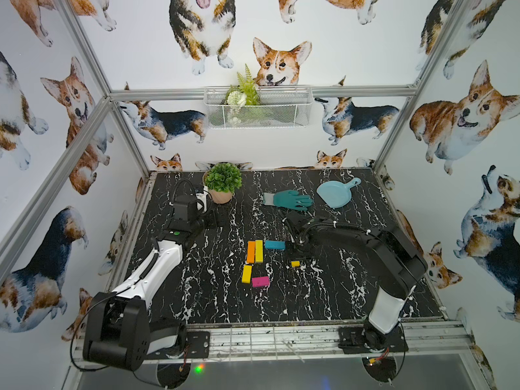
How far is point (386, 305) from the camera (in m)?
0.576
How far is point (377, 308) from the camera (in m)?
0.613
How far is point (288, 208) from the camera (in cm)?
109.4
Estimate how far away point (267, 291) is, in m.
0.861
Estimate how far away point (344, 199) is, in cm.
112.8
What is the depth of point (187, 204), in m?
0.645
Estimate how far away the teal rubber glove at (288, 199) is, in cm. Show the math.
Physical size ≈ 22.9 cm
Edges: (263, 197), (313, 201)
Size in the image = √((313 − 263)² + (201 − 197)²) = 50 px
Focal length ≈ 240 px
Distance = focal length × physical size / size in the image = 240 × 22.9 / 50 = 109.9 cm
